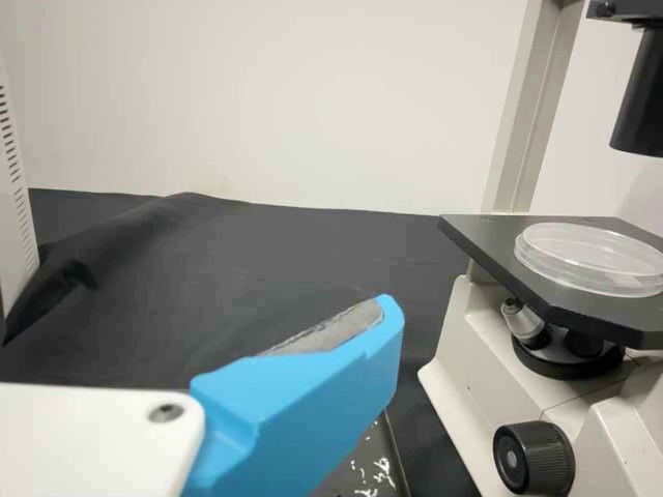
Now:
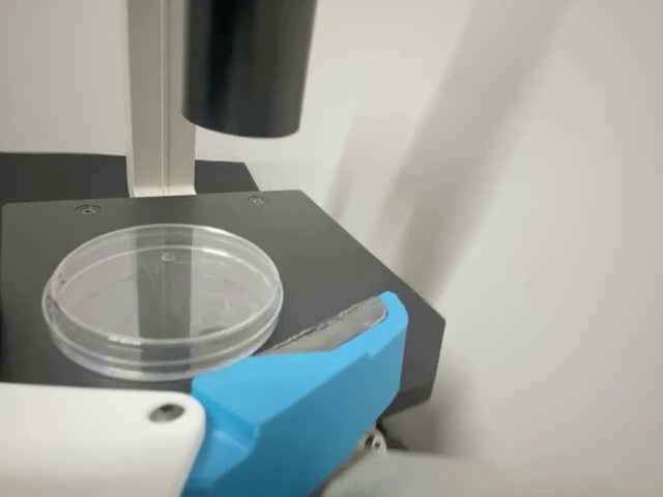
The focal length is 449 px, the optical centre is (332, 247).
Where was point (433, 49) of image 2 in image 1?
out of view
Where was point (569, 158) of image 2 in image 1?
out of view
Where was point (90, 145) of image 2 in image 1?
[368, 201]
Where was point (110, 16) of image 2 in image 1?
[400, 106]
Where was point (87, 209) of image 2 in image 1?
[482, 216]
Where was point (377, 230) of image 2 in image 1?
out of view
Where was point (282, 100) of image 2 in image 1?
out of view
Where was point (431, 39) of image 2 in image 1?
out of view
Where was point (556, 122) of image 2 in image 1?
out of view
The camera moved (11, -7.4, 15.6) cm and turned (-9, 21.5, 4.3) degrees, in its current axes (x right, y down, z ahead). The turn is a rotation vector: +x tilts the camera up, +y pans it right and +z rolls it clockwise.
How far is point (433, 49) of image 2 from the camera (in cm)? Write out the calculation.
Match in image 1: out of view, so can't triangulate
Depth ≈ 32.0 cm
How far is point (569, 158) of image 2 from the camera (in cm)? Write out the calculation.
Match in image 1: out of view, so can't triangulate
Depth ≈ 24.3 cm
